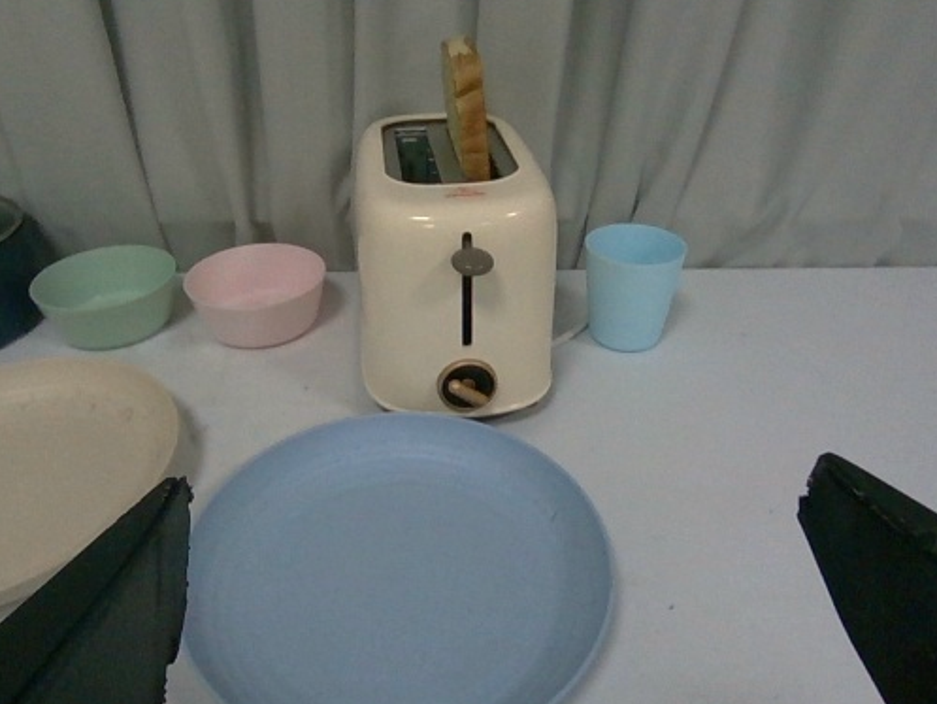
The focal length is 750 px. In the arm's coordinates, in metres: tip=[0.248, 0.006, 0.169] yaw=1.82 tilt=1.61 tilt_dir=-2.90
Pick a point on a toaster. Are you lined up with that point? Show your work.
Toaster: pixel (453, 306)
Where the gripper would land if it went straight down: below the picture
Offset right in the picture ≈ 0.017 m
Offset up in the picture ≈ 0.342 m
Picture right, in the arm's axes = (cos(yaw), sin(yaw)) = (cos(1.82), sin(1.82)) = (-0.247, 0.969)
Picture up, in the arm's axes = (-sin(yaw), cos(yaw)) = (-0.969, -0.247)
Move = offset right * picture right + offset up * picture up = 0.017 * (-0.247, 0.969) + 0.342 * (-0.969, -0.247) = (-0.336, -0.068) m
New position = tip + move = (0.248, 0.006) + (-0.336, -0.068) = (-0.088, -0.062) m
Length of the move = sqrt((-0.336)^2 + (-0.068)^2) = 0.343 m
Lined up (within 0.02 m)? 0.343 >= 0.02, so no
